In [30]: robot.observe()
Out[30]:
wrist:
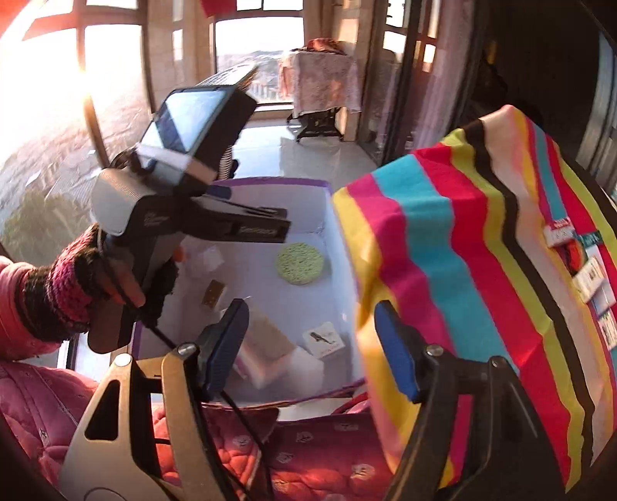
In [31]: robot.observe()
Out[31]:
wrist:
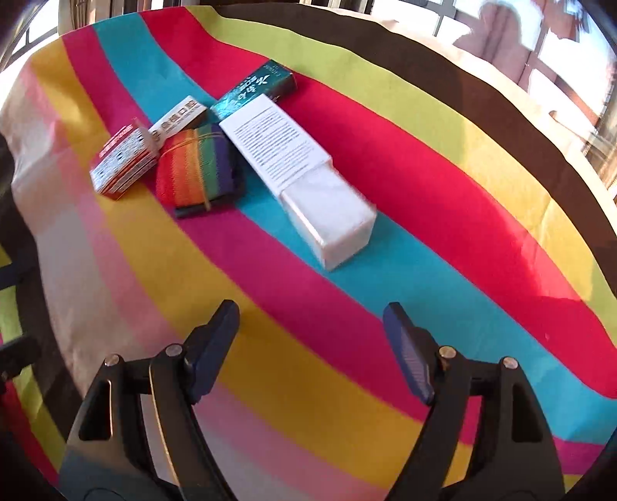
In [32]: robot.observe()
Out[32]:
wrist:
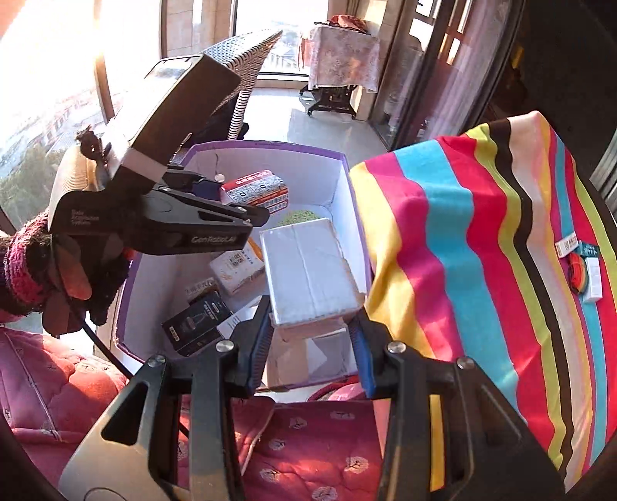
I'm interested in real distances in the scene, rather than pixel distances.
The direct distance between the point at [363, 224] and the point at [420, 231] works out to 0.060 meters.
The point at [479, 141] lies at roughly 0.250 meters from the camera.
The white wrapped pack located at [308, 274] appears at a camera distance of 0.111 meters.
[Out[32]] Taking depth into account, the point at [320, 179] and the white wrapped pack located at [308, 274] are 0.274 meters apart.
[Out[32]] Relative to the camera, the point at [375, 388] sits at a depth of 0.066 meters.
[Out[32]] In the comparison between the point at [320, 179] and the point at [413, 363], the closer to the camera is the point at [413, 363].
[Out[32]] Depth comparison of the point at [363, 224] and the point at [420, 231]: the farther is the point at [363, 224].
